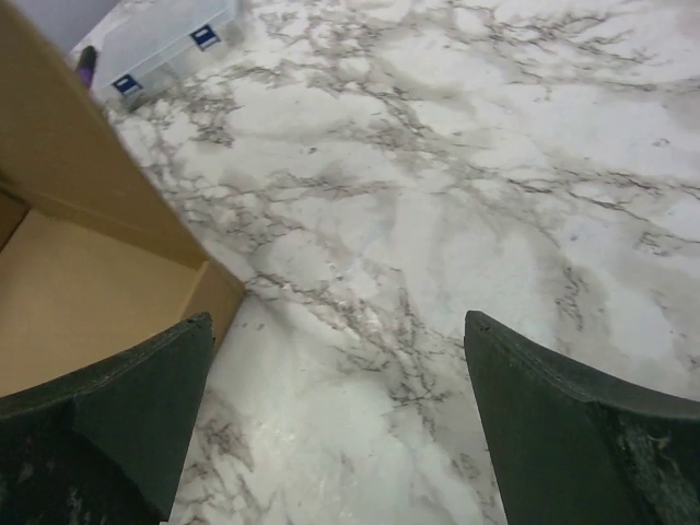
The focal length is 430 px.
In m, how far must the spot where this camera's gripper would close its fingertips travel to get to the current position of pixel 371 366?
0.140

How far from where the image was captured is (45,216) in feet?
1.344

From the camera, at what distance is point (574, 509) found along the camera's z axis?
75 millimetres

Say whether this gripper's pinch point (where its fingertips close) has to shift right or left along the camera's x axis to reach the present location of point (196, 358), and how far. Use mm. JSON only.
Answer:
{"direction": "left", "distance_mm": 43}

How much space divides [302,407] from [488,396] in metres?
0.189

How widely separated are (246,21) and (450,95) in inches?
13.34

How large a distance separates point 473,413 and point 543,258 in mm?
105

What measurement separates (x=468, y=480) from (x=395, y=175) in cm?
22.0

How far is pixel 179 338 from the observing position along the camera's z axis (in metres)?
0.120

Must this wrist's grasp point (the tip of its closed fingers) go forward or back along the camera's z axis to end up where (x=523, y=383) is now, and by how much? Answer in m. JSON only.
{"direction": "back", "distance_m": 0.053}

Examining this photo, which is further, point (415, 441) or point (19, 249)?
point (19, 249)

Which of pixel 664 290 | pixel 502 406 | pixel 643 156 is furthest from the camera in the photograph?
pixel 643 156

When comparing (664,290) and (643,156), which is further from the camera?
(643,156)

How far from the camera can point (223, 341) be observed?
0.336 metres

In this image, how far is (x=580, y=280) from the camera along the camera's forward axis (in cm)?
25.2

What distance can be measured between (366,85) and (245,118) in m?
0.138

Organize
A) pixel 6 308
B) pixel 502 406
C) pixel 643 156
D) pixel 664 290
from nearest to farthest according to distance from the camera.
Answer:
pixel 502 406
pixel 664 290
pixel 643 156
pixel 6 308

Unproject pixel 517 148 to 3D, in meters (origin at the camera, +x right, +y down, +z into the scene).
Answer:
(0.119, -0.085, 0.308)

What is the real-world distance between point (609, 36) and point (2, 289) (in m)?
0.560

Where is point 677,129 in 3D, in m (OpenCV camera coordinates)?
(0.206, -0.086, 0.269)

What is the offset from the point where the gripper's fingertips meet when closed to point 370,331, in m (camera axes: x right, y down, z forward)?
(0.017, 0.025, 0.142)

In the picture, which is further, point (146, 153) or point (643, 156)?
point (146, 153)

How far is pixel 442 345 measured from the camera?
268 millimetres

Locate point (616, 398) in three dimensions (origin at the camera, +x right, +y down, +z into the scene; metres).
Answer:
(0.045, 0.023, 0.072)

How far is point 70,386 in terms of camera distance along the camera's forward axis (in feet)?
0.278

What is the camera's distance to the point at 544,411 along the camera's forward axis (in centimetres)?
8.6

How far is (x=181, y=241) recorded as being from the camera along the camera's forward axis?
0.286 metres
